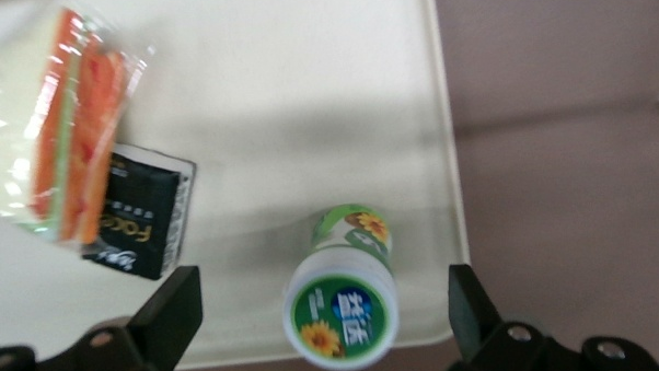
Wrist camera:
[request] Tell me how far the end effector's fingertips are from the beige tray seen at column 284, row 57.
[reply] Distance is 14.4cm.
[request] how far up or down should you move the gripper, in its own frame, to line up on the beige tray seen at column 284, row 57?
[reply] It's 8.0cm up in the gripper's frame.
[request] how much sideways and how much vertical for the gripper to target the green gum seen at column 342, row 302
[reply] That's 0.4cm right and 3.0cm down.
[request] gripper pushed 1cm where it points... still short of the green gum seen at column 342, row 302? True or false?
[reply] true
